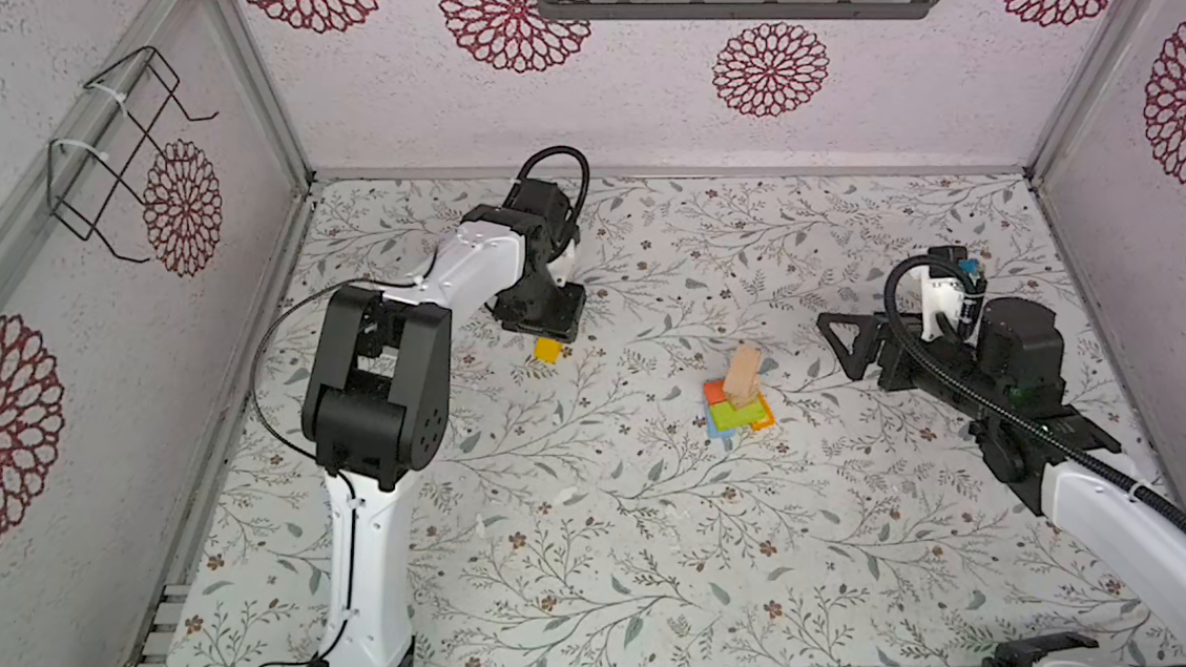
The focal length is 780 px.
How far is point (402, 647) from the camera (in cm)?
66.9
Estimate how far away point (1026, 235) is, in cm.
116.4
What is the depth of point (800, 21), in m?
1.11
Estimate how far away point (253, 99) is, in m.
1.13
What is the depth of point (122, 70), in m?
0.82
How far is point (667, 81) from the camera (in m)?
1.16
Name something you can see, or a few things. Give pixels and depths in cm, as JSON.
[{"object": "natural wood long block", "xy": [742, 381], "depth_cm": 89.0}, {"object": "green wood block", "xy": [727, 417], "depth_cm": 94.7}]
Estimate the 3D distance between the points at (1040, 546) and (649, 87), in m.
0.78
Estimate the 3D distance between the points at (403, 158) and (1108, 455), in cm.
103.5
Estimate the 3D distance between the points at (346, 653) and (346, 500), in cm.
14.6
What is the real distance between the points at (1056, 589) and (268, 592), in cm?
85.0
